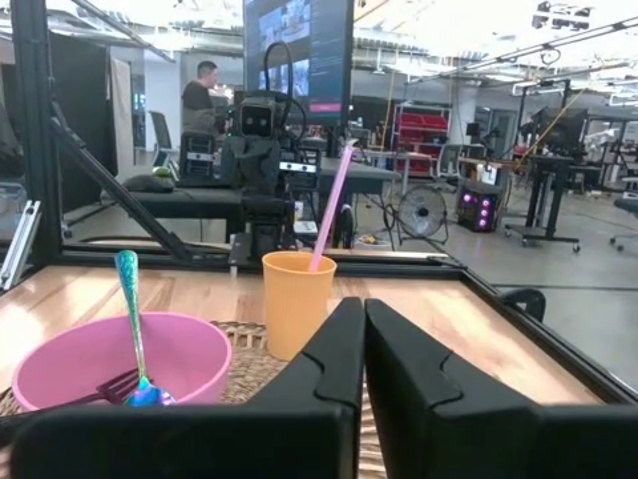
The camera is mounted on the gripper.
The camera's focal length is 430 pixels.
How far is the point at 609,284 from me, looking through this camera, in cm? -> About 384.5 cm from the camera.
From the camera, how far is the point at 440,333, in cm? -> It's about 58.7 cm away.
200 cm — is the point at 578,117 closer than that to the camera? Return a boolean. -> False
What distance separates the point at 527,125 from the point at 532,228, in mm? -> Roughly 1274 mm.
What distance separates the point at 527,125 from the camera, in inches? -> About 200.0 in.
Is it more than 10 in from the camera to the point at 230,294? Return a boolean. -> True
